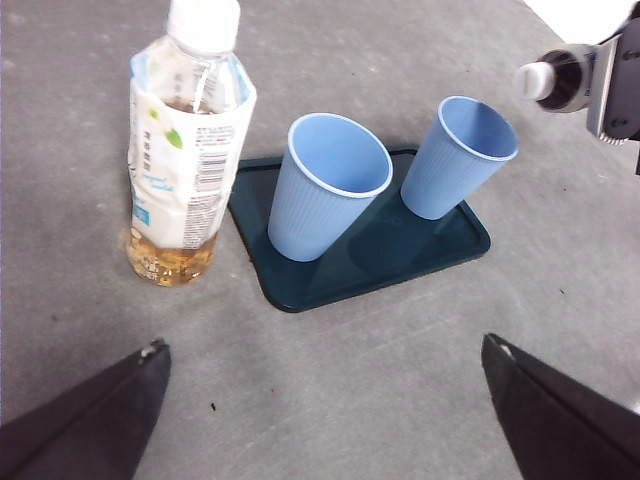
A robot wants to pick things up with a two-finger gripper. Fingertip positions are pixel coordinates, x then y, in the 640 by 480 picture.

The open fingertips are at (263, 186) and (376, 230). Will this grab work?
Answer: No

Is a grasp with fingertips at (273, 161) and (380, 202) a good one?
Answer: Yes

